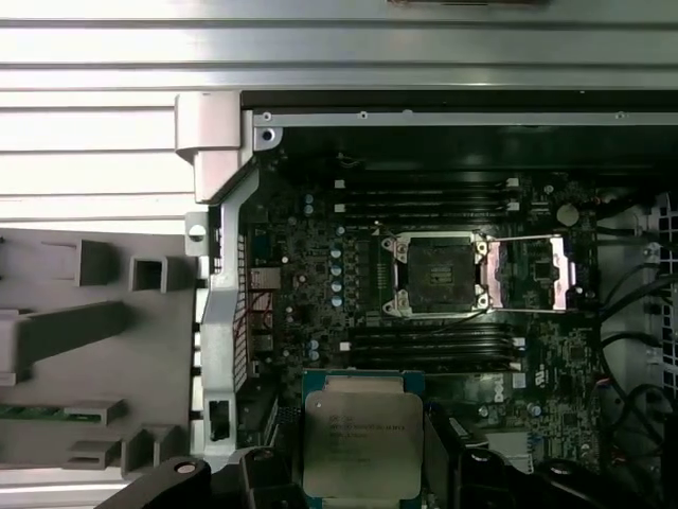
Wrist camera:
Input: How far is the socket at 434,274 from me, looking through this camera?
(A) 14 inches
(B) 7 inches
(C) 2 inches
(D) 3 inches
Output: A
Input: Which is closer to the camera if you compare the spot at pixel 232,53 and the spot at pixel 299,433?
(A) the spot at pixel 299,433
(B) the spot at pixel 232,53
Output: A
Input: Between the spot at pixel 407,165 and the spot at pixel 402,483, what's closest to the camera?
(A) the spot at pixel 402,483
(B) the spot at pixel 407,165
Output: A
